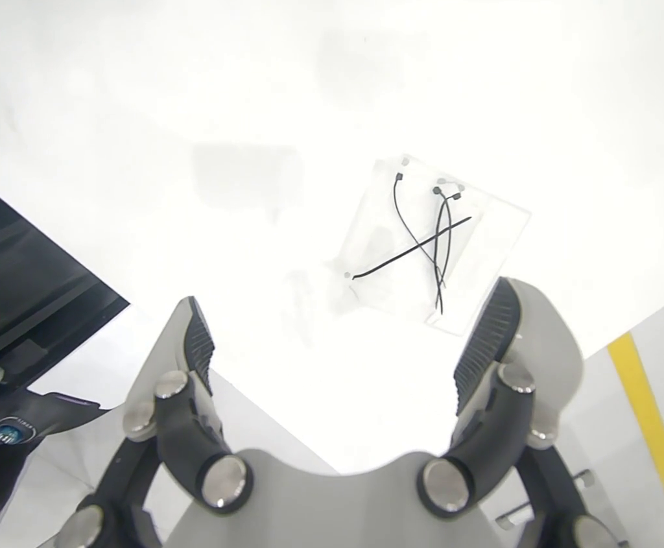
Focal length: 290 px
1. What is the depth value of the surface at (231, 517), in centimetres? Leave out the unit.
5.3
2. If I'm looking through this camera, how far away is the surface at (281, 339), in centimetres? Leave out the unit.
23.6
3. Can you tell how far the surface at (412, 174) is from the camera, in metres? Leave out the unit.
0.207
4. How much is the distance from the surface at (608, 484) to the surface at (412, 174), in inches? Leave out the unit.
79.1
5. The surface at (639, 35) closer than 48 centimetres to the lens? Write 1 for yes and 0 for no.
1
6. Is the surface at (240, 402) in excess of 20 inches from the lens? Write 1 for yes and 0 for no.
1
